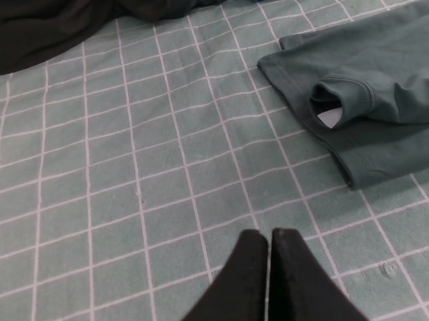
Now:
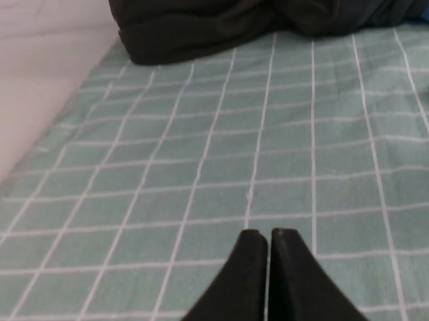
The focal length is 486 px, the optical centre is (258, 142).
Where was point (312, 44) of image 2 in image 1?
[154, 31]
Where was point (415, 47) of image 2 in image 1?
[241, 25]
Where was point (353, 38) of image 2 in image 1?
[189, 20]
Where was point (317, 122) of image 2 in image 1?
[177, 113]
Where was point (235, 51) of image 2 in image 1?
[83, 46]
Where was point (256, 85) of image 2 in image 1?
[114, 82]
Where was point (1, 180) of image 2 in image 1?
out of view
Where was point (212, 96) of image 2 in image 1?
[75, 100]
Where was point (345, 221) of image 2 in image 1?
[215, 197]
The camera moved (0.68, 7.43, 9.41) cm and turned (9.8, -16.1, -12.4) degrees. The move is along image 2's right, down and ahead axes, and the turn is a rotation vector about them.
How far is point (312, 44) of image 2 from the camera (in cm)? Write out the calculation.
In image 1: (154, 31)
Lens distortion: small
Without the rotation = (154, 31) rotated by (-9.8, 16.1, 12.4) degrees = (309, 112)
Parallax in y = 112 − 44 = 68 px
Pixels from centre = 112 − 142 = -30 px
Depth = (focal length × move down − pixels from centre × move ahead) ÷ parallax = (486 × 7.43 − (-30) × 9.41) ÷ 68 = (3610.98 − (-282.3)) ÷ 68 = 3893.28 ÷ 68 = 57.3 cm
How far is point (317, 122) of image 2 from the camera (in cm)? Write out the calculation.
In image 1: (177, 113)
Lens distortion: small
Without the rotation = (177, 113) rotated by (-9.8, 16.1, 12.4) degrees = (313, 194)
Parallax in y = 194 − 122 = 72 px
Pixels from centre = 194 − 142 = 52 px
Depth = (focal length × move down − pixels from centre × move ahead) ÷ parallax = (486 × 7.43 − 52 × 9.41) ÷ 72 = (3610.98 − 489.32) ÷ 72 = 3121.66 ÷ 72 = 43.4 cm
